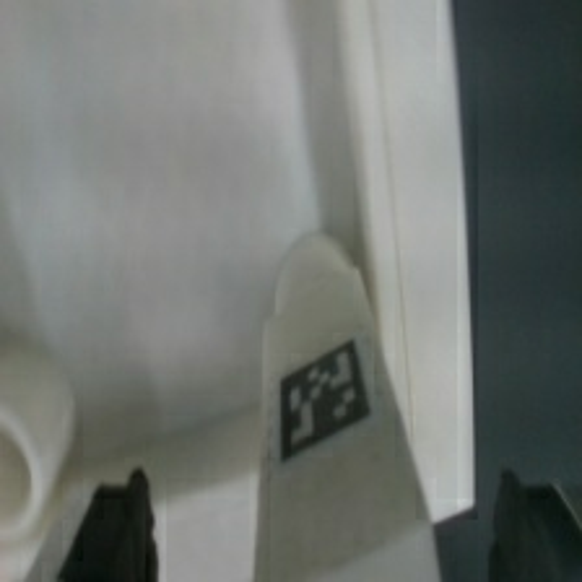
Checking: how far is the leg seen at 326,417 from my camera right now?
Approximately 9.2cm.
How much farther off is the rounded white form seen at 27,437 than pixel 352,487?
About 5.8cm further away.
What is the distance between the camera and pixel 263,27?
Close to 13.5cm.
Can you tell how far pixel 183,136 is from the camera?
Pixel 183,136 sits about 14.1cm away.
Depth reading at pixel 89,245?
The camera is 14.8cm from pixel 89,245.
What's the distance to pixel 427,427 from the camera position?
Roughly 13.8cm.
